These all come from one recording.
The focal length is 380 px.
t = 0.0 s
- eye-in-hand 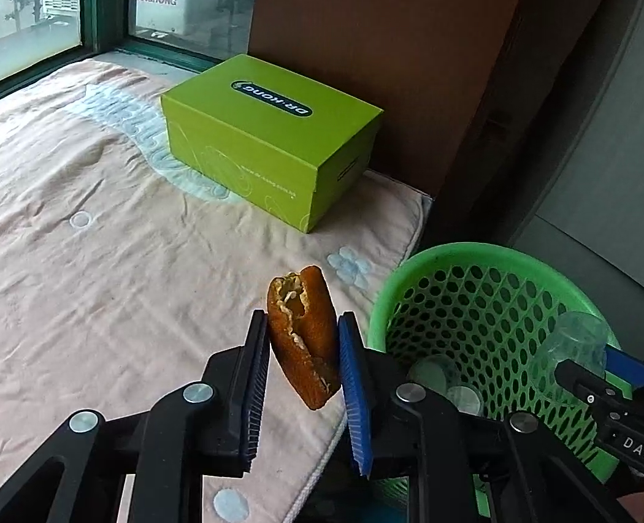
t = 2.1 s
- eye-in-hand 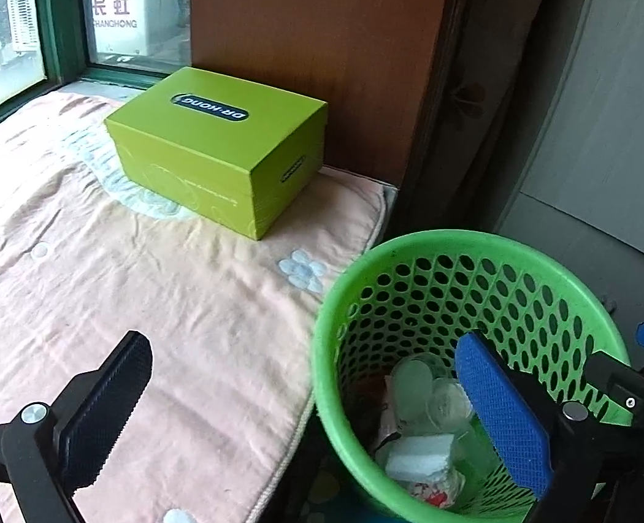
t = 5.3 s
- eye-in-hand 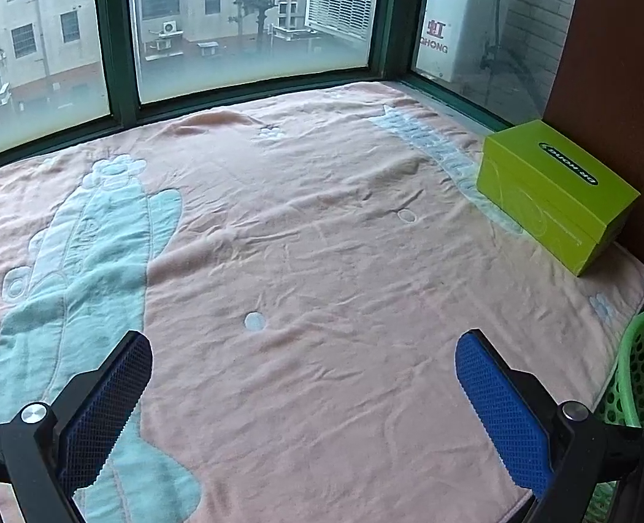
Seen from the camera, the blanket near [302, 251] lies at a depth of 399 millimetres.
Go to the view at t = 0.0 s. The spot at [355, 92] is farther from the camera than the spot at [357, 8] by 70 millimetres.
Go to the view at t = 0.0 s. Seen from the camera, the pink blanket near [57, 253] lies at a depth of 296 millimetres.
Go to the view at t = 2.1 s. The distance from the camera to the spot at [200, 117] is 339 millimetres.
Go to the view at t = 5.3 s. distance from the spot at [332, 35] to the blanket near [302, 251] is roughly 600 millimetres
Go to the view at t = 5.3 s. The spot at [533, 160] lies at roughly 416 millimetres from the camera.
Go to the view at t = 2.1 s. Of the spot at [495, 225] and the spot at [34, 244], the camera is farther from the spot at [495, 225].
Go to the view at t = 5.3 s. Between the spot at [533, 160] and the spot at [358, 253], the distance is 259 millimetres.
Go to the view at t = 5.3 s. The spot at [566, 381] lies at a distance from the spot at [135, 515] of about 379 millimetres.
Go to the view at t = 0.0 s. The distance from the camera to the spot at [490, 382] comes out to 448 millimetres.
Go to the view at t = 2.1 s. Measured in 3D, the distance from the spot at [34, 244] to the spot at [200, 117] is 231 millimetres.
